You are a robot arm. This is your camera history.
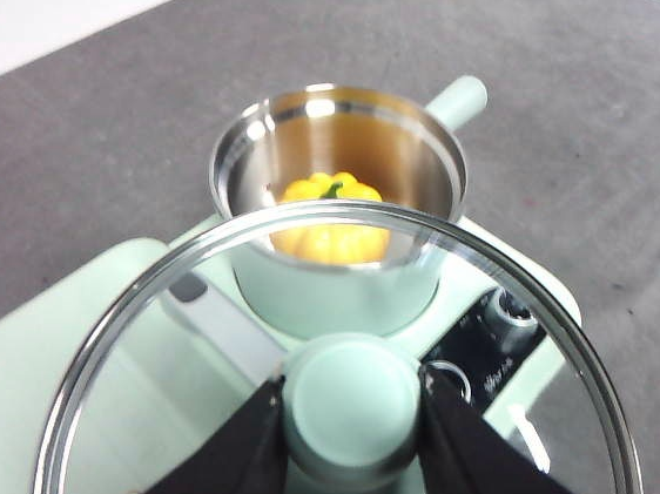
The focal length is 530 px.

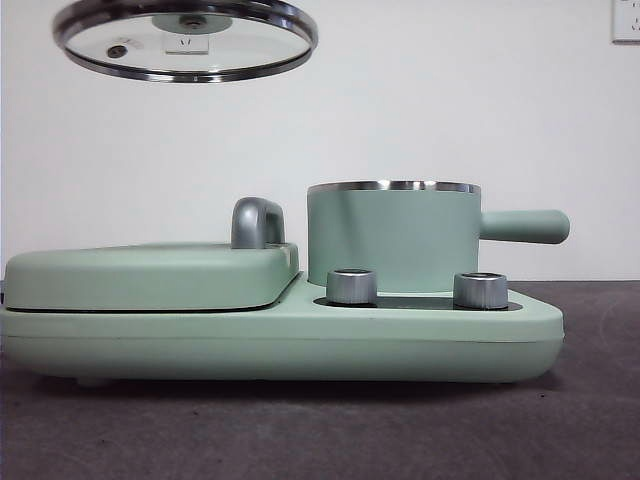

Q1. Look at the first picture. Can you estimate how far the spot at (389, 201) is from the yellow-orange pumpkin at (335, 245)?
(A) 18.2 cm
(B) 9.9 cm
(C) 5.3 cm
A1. B

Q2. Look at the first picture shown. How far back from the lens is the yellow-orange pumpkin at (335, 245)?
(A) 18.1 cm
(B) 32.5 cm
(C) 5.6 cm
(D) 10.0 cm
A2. B

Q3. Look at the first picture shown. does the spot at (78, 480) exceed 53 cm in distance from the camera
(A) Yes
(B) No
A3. B

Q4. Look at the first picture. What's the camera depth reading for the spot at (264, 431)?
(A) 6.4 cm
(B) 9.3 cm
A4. B

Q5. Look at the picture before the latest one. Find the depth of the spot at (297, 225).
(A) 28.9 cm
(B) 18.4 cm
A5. B

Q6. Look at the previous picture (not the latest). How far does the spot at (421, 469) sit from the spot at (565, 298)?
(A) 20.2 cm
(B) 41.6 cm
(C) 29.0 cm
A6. C

